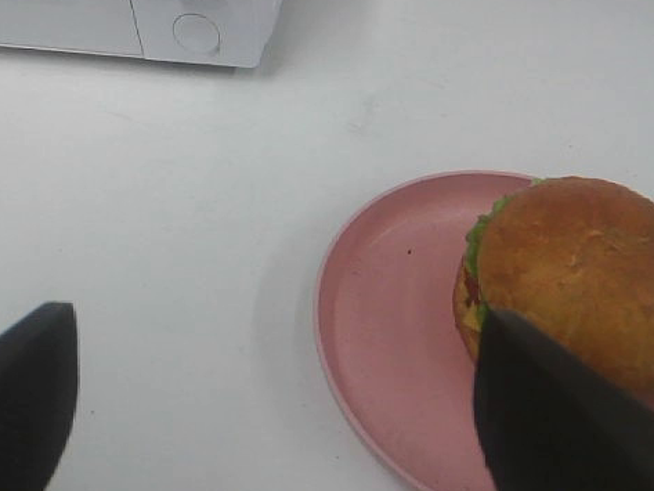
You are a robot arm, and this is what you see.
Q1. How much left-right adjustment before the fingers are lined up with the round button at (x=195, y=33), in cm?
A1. Roughly 5.7 cm left.

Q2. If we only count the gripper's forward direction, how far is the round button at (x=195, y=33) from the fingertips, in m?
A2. 0.418 m.

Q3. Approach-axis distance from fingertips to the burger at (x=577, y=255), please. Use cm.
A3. 17.3 cm forward.

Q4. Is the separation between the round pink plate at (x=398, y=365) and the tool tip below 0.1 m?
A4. no

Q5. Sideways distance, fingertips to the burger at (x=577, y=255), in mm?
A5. It comes to 134 mm right.

